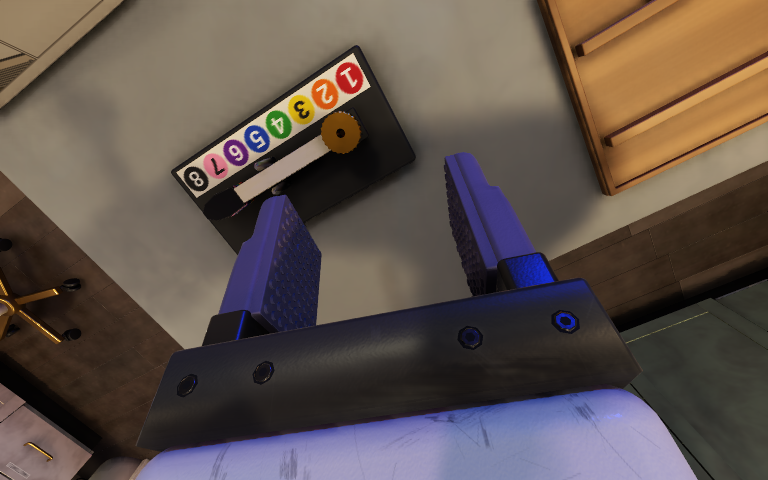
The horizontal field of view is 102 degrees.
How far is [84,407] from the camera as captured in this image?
1602mm

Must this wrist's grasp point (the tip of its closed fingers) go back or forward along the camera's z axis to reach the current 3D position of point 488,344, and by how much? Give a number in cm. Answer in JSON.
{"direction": "back", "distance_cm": 7.2}

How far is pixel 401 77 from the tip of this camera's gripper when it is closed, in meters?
0.154

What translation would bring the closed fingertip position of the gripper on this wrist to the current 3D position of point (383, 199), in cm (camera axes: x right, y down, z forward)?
(0.3, -2.3, 14.2)

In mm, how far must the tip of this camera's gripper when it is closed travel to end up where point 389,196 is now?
144

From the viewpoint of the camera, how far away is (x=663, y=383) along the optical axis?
1.001 meters

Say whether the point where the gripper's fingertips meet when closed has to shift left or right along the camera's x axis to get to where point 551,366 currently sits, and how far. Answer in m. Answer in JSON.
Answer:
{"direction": "right", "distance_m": 0.033}

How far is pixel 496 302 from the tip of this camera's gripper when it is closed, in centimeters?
7.6

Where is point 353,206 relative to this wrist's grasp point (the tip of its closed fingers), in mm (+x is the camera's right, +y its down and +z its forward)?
(-23, -18, 146)

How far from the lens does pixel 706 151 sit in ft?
0.822

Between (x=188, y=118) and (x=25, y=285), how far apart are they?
1.755 m

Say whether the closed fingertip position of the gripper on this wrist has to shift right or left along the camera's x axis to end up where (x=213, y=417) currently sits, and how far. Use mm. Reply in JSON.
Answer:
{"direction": "left", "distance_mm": 30}

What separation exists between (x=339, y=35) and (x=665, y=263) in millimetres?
1499

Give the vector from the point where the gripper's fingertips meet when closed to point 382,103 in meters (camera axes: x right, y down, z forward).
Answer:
(0.003, -0.088, 0.098)

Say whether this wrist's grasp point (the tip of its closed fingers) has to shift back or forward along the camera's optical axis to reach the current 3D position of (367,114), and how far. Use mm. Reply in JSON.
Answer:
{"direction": "forward", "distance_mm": 101}

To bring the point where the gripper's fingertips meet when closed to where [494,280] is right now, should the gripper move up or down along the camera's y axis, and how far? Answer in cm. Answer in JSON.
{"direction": "down", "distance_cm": 2.3}

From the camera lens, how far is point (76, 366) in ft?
4.904

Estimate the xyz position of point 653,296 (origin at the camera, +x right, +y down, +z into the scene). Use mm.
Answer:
(1083, 227, 1260)

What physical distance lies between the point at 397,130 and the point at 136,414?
2120 millimetres

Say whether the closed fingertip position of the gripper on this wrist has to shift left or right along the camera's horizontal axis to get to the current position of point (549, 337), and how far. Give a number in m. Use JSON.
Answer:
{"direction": "right", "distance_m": 0.034}
